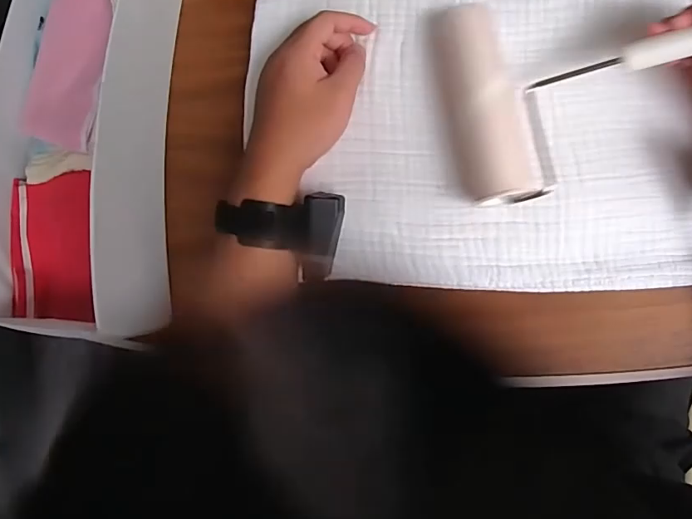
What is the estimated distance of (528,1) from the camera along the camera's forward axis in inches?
15.12

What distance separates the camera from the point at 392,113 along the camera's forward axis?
417 millimetres

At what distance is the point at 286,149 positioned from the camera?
1.251 ft

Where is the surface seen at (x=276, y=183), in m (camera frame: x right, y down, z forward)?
(-0.055, -0.055, 0.388)

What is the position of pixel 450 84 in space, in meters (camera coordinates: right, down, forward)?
(0.080, -0.140, 0.385)

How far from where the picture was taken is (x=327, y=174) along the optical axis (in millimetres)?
427

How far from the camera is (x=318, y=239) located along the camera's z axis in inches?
15.78

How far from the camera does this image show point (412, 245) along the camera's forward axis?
0.411m

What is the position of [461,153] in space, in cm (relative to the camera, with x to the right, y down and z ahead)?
(8.9, -8.2, 38.5)

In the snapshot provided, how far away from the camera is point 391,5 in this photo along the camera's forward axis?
16.27 inches

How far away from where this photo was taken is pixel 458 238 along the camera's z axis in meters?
0.400

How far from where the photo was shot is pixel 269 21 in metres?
0.434
